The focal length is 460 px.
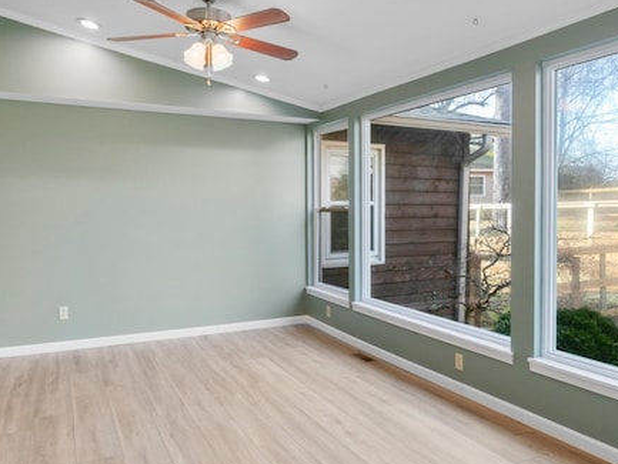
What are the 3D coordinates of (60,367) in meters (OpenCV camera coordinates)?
(-2.14, 1.16, 3.94)

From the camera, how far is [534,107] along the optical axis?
286cm

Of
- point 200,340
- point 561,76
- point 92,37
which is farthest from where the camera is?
point 200,340

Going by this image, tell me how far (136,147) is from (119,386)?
2.28m

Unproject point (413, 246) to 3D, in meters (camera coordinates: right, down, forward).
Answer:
(0.99, 0.13, 4.47)

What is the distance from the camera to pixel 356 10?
2.98 metres

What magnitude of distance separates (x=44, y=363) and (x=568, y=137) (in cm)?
443

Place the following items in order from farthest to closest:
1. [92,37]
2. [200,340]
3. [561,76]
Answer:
[200,340], [92,37], [561,76]

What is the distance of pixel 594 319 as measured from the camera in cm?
279

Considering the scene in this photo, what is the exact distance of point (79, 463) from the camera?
249 centimetres

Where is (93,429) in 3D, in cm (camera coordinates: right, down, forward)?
(-135, 123, 288)

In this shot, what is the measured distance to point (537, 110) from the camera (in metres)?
2.86

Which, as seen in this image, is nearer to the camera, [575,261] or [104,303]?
[575,261]

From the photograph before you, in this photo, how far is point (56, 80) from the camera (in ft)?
12.8

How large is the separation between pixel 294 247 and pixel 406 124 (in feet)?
6.20

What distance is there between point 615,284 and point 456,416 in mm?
1252

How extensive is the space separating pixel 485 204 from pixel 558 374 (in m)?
1.35

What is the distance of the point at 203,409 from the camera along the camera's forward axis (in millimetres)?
3177

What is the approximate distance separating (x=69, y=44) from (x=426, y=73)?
304 centimetres

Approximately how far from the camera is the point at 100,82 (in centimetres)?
408

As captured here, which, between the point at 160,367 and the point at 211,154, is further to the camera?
the point at 211,154

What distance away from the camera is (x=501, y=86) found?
3.24m

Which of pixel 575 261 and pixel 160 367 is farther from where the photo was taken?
pixel 160 367
